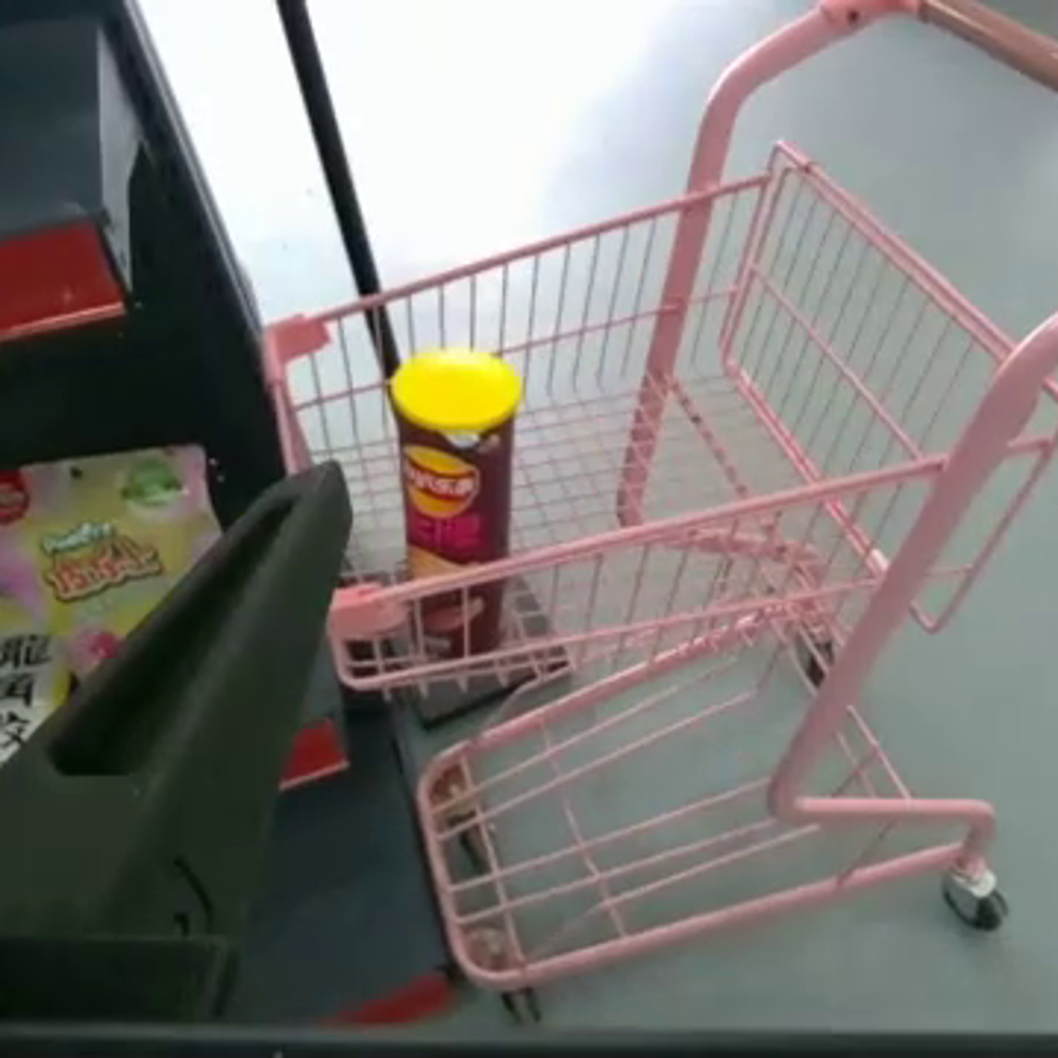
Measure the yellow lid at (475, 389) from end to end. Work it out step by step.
True span ≈ 7.0 cm
Endpoints: (392, 389), (521, 389)
Apparent span = 521 − 392 = 129 px
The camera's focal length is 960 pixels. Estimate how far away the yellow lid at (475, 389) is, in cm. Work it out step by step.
Depth = focal length × true span ÷ apparent span = 960 × 7.0 ÷ 129 = 52.1 cm
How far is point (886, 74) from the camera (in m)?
3.006
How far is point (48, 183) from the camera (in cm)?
45.0
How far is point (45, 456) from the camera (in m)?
0.813
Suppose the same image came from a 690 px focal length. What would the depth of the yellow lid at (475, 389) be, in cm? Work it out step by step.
Depth = focal length × true span ÷ apparent span = 690 × 7.0 ÷ 129 = 37.4 cm
